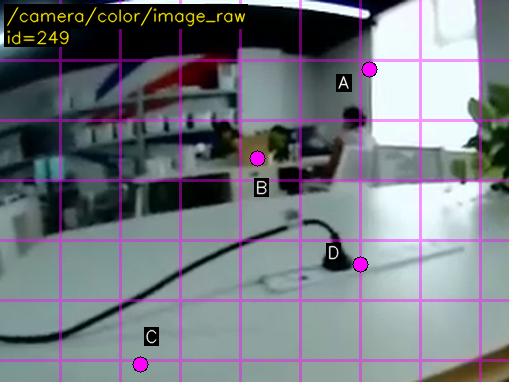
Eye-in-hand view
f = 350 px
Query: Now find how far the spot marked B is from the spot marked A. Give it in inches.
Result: Roughly 89 inches in a straight line.
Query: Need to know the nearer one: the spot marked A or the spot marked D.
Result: The nearer one is the spot marked D.
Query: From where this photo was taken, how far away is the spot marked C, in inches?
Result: It's roughly 9 inches from the lens.
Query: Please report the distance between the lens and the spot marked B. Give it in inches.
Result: About 111 inches from the camera.
